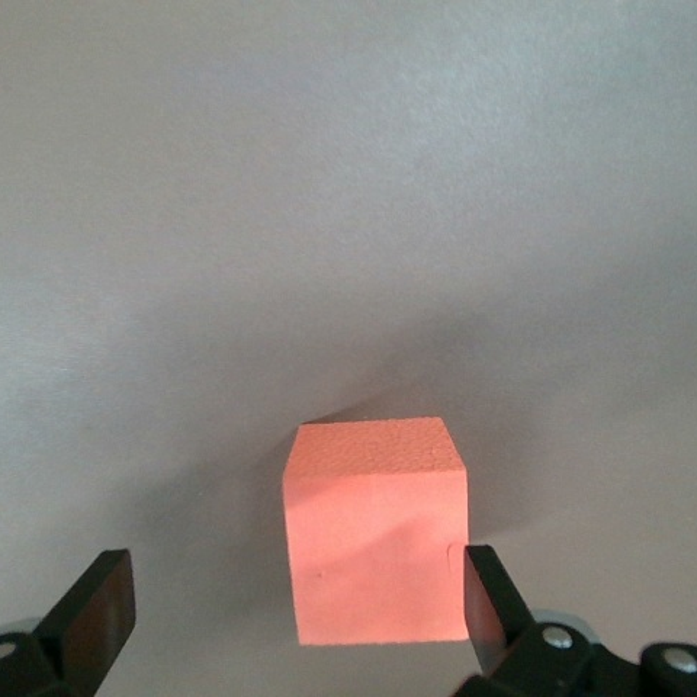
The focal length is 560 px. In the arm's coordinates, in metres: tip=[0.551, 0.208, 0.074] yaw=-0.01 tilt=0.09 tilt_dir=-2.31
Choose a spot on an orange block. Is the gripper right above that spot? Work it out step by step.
Orange block: at (373, 490)
Where the gripper would land: (306, 528)
Offset right in the picture: about 0.022 m
Offset up in the picture: about 0.013 m
Picture right, in the arm's axes = (cos(yaw), sin(yaw)) = (cos(-0.01), sin(-0.01)) = (1.000, -0.010)
Picture up, in the arm's axes = (-sin(yaw), cos(yaw)) = (0.010, 1.000)
Move = offset right * picture right + offset up * picture up = 0.022 * (1.000, -0.010) + 0.013 * (0.010, 1.000) = (0.022, 0.013) m
Target = tip + move = (0.551, 0.208) + (0.022, 0.013) = (0.573, 0.221) m
Distance to move = sqrt(0.022^2 + 0.013^2) = 0.026 m
Lined up (within 0.02 m)? 0.026 >= 0.02, so no
